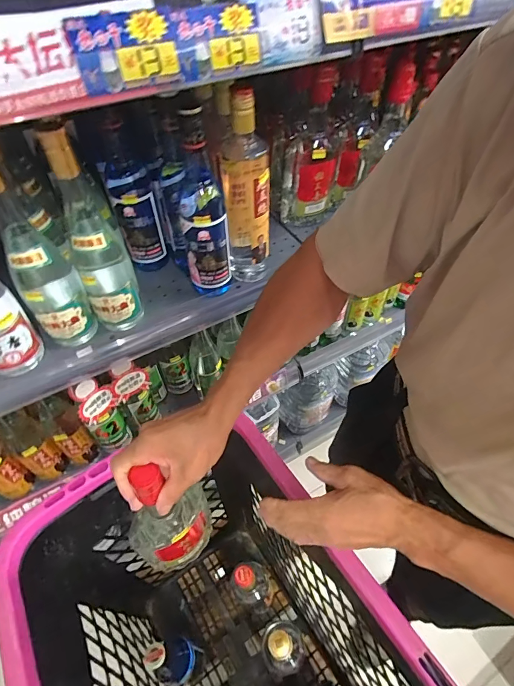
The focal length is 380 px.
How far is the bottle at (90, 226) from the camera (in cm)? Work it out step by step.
Edges: (45, 123), (129, 328)
True span ≈ 27.9 cm
Span in the image = sqrt((129 - 45)^2 + (328 - 123)^2) = 222 px
Distance from the camera = focal length * true span / span in the image = 380 * 27.9 / 222 = 47.8 cm
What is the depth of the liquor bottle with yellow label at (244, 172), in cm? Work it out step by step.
Edges: (239, 86), (251, 282)
True span ≈ 28.1 cm
Span in the image = sqrt((251 - 239)^2 + (282 - 86)^2) = 196 px
Distance from the camera = focal length * true span / span in the image = 380 * 28.1 / 196 = 54.5 cm
